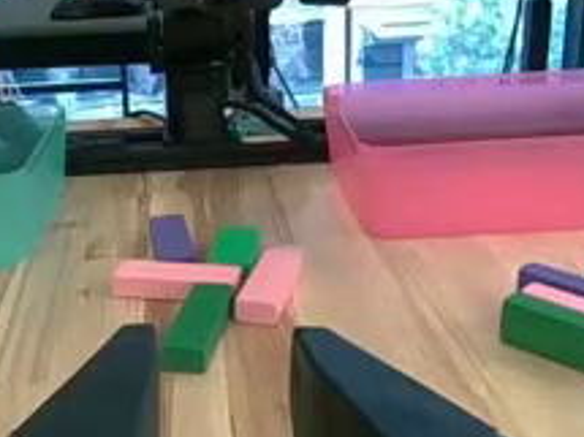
The spot at pixel (28,25) is further than the spot at pixel (44,419) by how much?
Answer: Roughly 975mm.
What's the range from the camera to the spot at pixel (300,400)?
Answer: Roughly 101mm.
Depth of the spot at pixel (539,142) from the viewer?
Answer: Roughly 595mm.
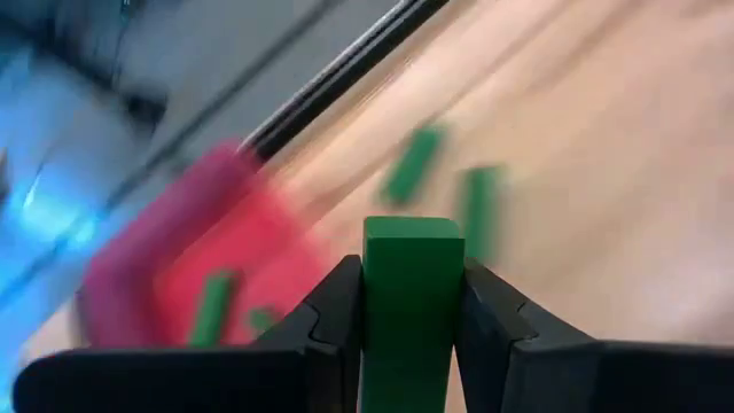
The spot at pixel (78,65) is further than the spot at pixel (401,287) by how much?
Answer: Roughly 1624mm.
What's the range from the camera to the spot at pixel (381,69)?
Answer: Roughly 370mm.
Depth of the spot at pixel (492,359) from the viewer?
Answer: Roughly 68mm.
